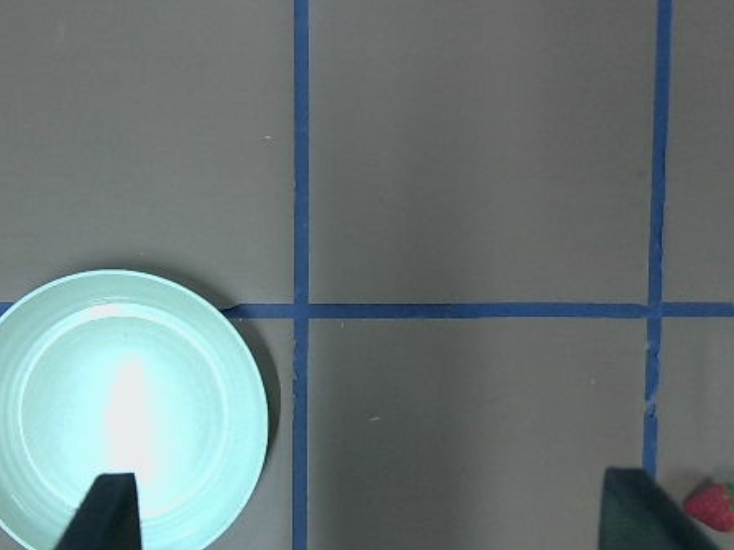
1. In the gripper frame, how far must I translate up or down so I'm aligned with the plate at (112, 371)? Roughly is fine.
8 centimeters down.
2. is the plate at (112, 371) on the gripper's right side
No.
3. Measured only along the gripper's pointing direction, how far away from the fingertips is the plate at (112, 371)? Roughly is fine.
Around 34 centimeters.
